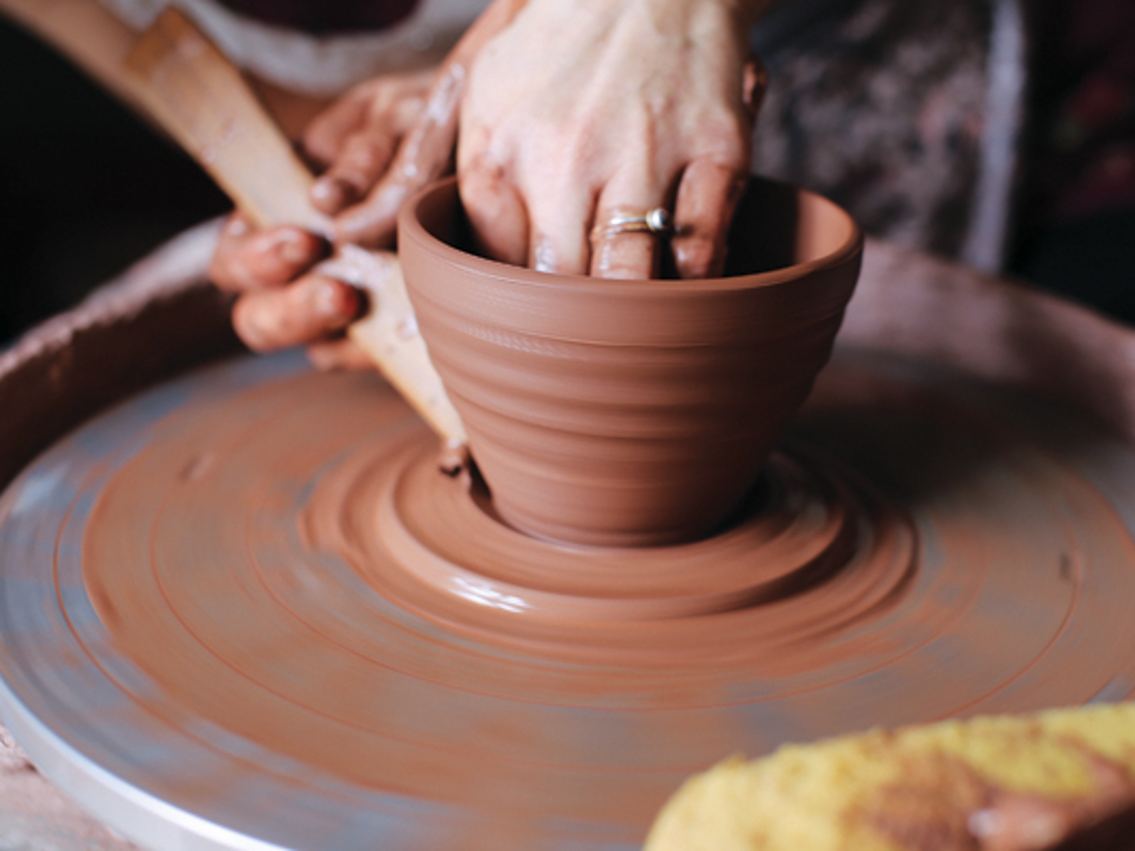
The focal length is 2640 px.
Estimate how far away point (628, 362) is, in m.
0.671
